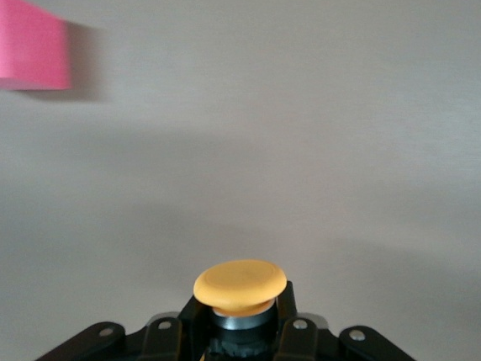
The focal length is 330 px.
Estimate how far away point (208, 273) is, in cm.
13.5
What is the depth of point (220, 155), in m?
0.28
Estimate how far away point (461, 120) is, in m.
0.25
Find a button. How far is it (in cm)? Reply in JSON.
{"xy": [239, 288], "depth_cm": 12.1}
